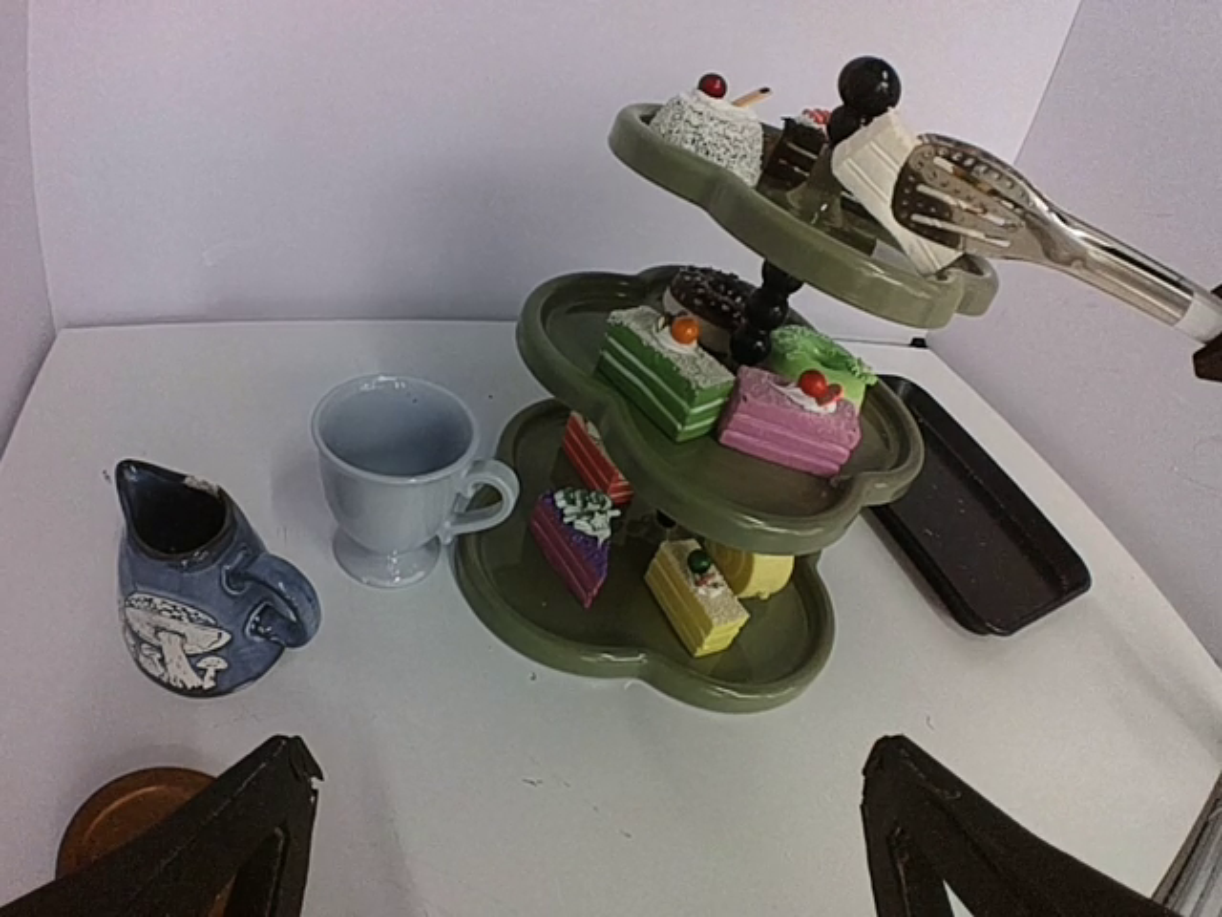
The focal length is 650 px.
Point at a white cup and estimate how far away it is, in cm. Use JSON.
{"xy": [396, 438], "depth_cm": 35.9}
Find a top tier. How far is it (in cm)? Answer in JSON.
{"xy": [881, 281], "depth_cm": 20.8}
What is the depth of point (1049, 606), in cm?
46.2
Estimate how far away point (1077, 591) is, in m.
0.49
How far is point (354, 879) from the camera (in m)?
0.23
